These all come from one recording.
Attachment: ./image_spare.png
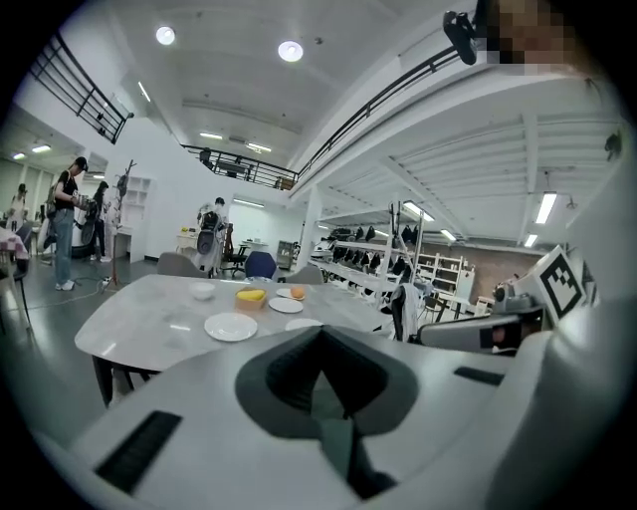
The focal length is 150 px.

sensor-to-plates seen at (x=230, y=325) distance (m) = 0.4
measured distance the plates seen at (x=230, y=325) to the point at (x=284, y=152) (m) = 5.8
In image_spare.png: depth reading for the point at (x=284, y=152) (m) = 4.7
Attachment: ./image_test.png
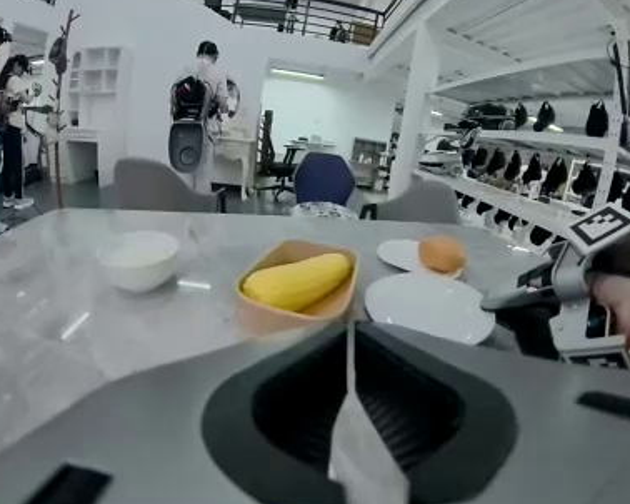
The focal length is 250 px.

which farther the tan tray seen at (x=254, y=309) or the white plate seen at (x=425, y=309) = white plate
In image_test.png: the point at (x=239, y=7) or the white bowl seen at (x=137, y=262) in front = white bowl seen at (x=137, y=262)
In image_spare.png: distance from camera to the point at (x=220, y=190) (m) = 3.0
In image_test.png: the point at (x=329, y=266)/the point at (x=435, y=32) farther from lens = point at (x=435, y=32)
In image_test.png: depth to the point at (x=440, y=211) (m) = 1.1
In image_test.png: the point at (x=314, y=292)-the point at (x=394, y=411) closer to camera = point at (x=394, y=411)
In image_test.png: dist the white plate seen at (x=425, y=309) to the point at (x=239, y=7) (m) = 5.4
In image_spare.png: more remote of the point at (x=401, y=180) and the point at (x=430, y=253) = point at (x=430, y=253)
